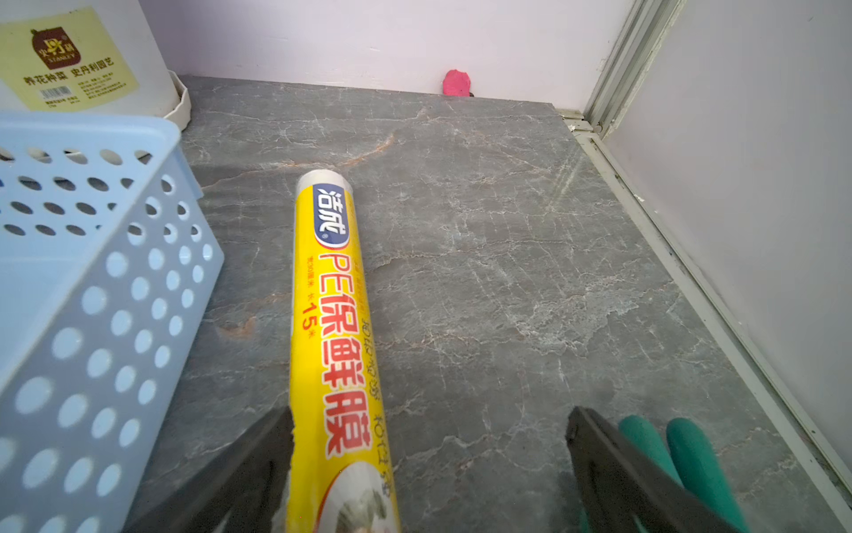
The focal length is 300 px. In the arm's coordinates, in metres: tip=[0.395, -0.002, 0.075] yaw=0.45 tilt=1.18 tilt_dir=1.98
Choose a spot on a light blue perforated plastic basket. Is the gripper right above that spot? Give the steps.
Light blue perforated plastic basket: at (111, 252)
Where the gripper would land: (416, 464)
Gap right in the picture ≈ -0.118 m
Gap up in the picture ≈ 0.048 m
Picture right, in the arm's axes = (cos(yaw), sin(yaw)) = (cos(0.45), sin(0.45)) = (0.900, 0.435)
Picture up, in the arm's axes = (-sin(yaw), cos(yaw)) = (-0.435, 0.900)
Move = gap right × picture right + gap up × picture up = -0.118 × (0.900, 0.435) + 0.048 × (-0.435, 0.900) = (-0.127, -0.008) m
Goal = tip + move = (0.395, -0.002) + (-0.127, -0.008) = (0.268, -0.010) m
Length of the move = √((-0.127)² + (-0.008)²) = 0.127 m
Lined up (within 0.02 m)? 0.127 ≥ 0.02, so no
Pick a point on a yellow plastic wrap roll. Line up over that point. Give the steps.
Yellow plastic wrap roll: at (341, 498)
Where the gripper would land: (416, 464)
Gap right in the picture ≈ -0.027 m
Gap up in the picture ≈ -0.015 m
Picture right, in the arm's axes = (cos(yaw), sin(yaw)) = (cos(0.45), sin(0.45)) = (0.900, 0.435)
Picture up, in the arm's axes = (-sin(yaw), cos(yaw)) = (-0.435, 0.900)
Move = gap right × picture right + gap up × picture up = -0.027 × (0.900, 0.435) + (-0.015) × (-0.435, 0.900) = (-0.018, -0.025) m
Goal = tip + move = (0.395, -0.002) + (-0.018, -0.025) = (0.377, -0.027) m
Length of the move = √((-0.018)² + (-0.025)²) = 0.031 m
Lined up before moving (within 0.02 m)? 0.031 ≥ 0.02, so no
